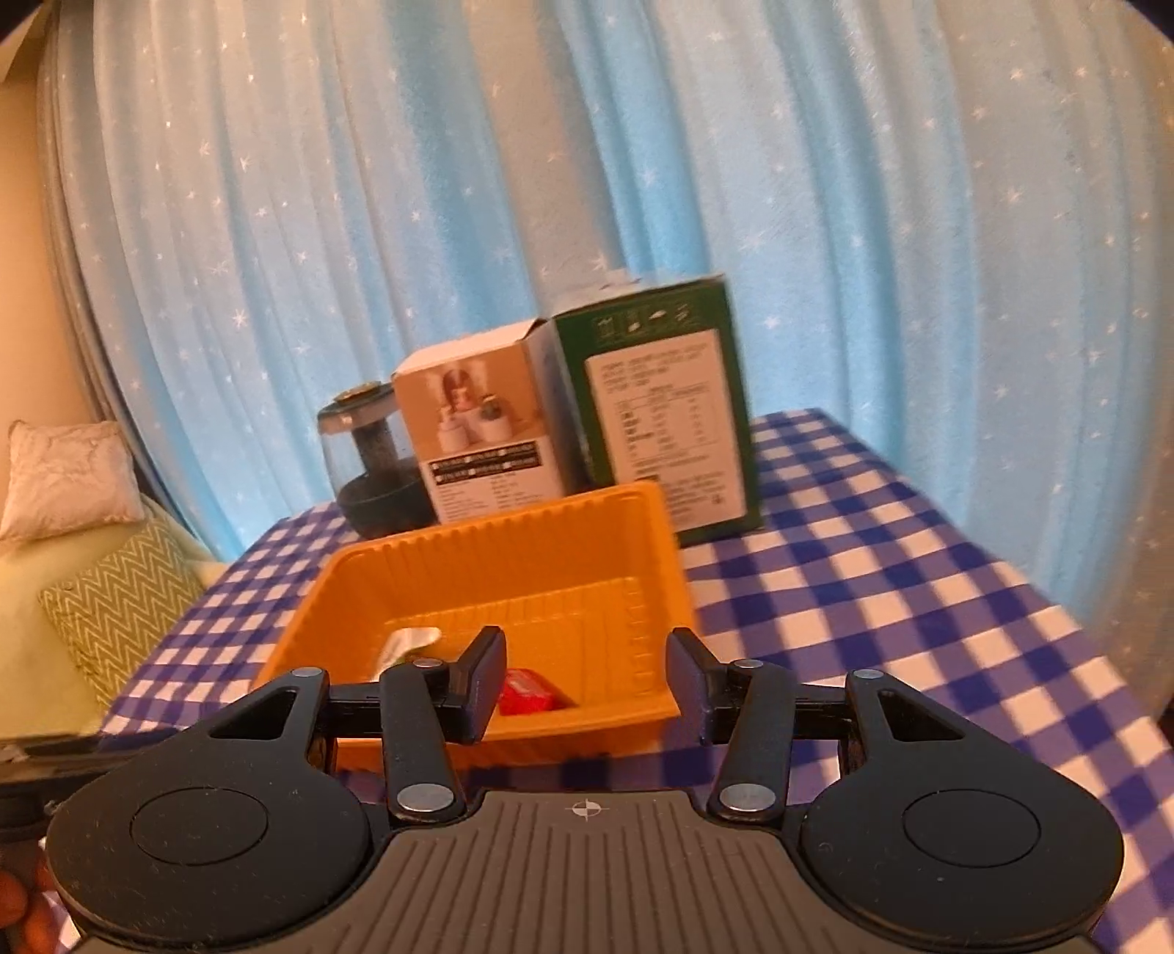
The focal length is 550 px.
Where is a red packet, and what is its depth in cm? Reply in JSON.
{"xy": [527, 693], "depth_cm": 26.6}
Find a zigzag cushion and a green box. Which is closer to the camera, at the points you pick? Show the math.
Zigzag cushion: at (140, 577), depth ≈ 95.1 cm
Green box: at (650, 356), depth ≈ 37.5 cm
Compare the depths: 37.5 < 95.1
Closer: green box
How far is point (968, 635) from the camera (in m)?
0.272
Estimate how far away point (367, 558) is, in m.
0.425
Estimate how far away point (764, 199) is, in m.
0.546
